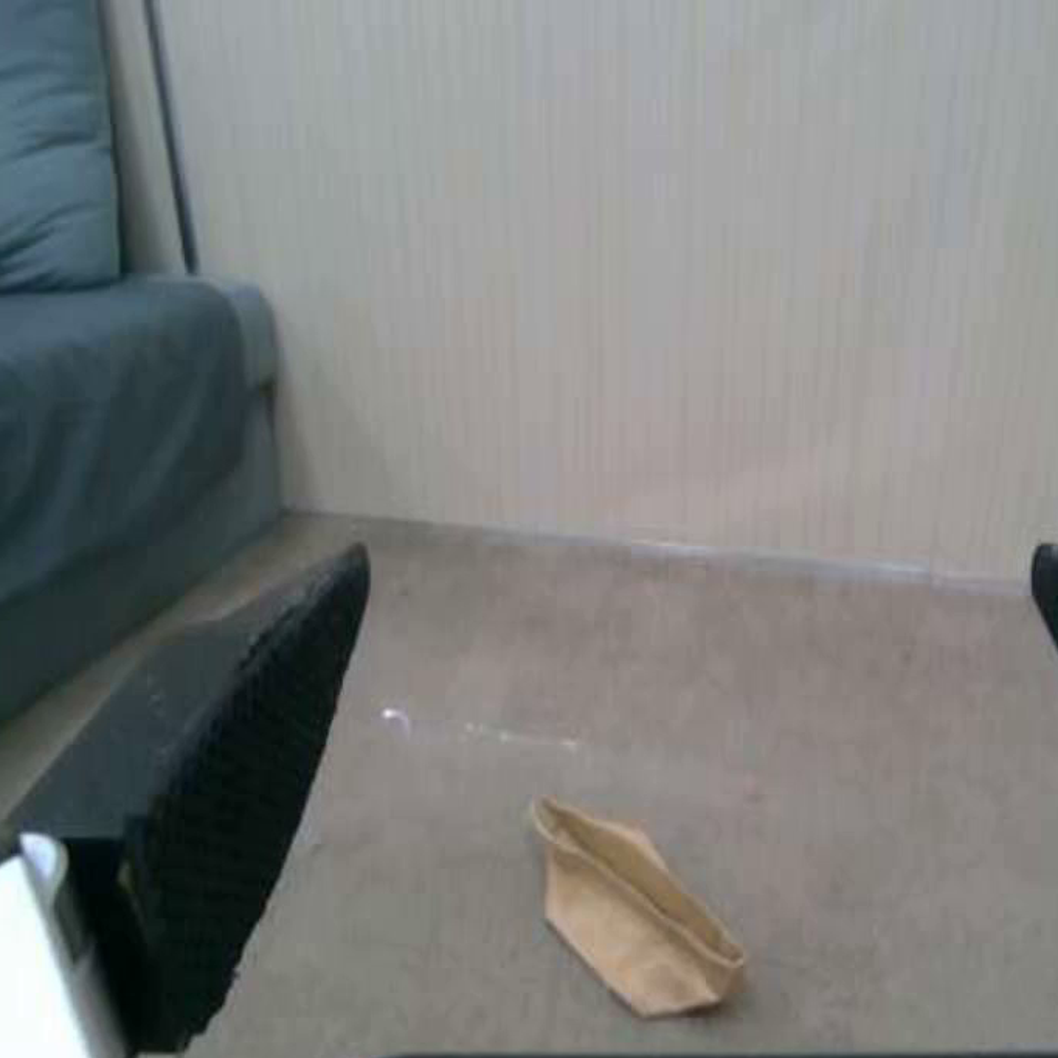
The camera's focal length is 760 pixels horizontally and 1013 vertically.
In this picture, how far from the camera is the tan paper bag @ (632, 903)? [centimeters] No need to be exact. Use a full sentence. The tan paper bag @ (632, 903) is at a depth of 59 cm.
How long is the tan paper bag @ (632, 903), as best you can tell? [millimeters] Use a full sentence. A ruler laid along the tan paper bag @ (632, 903) would read about 210 mm.
